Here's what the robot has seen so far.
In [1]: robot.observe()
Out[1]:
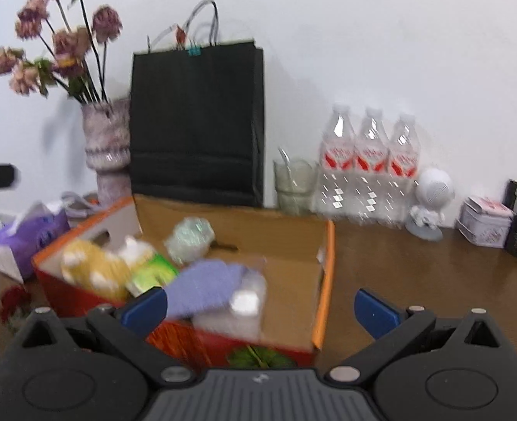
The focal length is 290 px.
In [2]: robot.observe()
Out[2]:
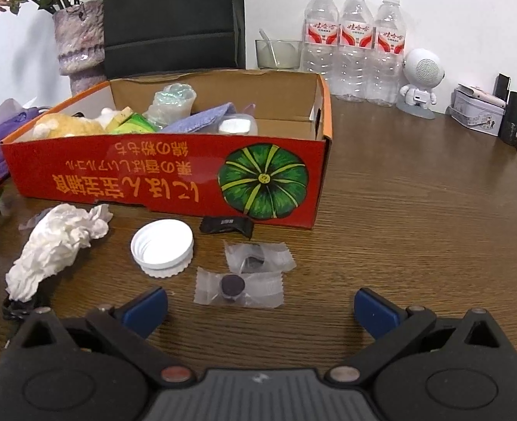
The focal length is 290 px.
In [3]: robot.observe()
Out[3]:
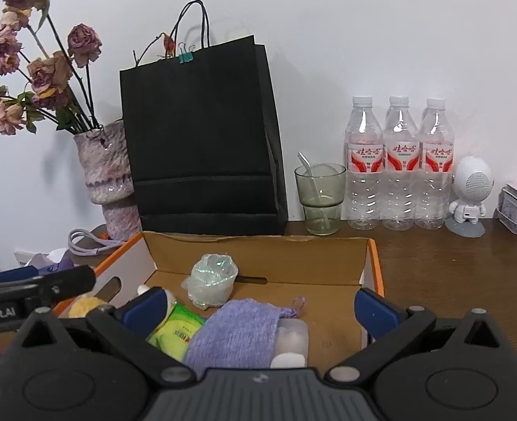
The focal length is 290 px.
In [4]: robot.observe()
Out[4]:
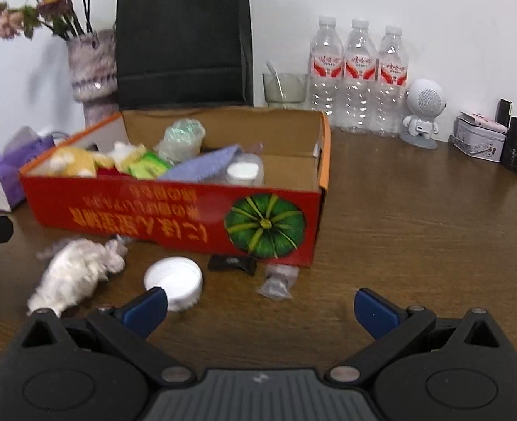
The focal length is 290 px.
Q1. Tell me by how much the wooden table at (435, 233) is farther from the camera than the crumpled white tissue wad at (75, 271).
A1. The wooden table at (435, 233) sits 81 millimetres further back.

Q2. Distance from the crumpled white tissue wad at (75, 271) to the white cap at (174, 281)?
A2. About 74 millimetres.

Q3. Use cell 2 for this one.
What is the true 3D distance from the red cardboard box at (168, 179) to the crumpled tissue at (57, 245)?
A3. approx 90 millimetres

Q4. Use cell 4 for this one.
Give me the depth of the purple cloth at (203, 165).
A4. The depth is 252 millimetres.

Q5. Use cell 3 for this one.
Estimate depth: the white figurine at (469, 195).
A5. The depth is 382 millimetres.

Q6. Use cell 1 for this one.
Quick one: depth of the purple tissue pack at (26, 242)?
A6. Estimated at 320 millimetres.

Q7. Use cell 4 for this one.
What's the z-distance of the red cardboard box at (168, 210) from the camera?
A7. 212 millimetres from the camera.

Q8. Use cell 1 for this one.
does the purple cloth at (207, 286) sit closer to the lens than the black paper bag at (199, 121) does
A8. Yes.

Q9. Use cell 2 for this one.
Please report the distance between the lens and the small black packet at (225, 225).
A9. Around 197 millimetres.

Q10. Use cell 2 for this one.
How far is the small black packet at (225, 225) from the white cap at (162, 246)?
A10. About 48 millimetres apart.

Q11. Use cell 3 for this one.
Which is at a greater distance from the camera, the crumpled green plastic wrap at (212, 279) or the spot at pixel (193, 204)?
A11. My answer is the spot at pixel (193, 204).

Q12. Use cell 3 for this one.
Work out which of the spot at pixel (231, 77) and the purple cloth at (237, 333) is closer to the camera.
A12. It looks like the purple cloth at (237, 333) is nearer.

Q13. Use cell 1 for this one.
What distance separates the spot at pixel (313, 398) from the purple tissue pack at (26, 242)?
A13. Roughly 449 millimetres in a straight line.

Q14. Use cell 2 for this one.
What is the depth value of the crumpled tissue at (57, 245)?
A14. Around 147 millimetres.

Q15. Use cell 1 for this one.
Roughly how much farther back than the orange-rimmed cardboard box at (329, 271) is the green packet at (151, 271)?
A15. By about 43 millimetres.

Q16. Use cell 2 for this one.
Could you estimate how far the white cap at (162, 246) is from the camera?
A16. 168 millimetres, roughly.

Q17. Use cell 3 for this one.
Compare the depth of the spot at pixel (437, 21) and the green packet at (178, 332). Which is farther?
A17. The spot at pixel (437, 21) is more distant.

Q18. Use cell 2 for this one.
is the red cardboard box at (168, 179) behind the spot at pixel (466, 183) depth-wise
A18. No.

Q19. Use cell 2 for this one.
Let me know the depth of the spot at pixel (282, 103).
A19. Looks like 363 millimetres.

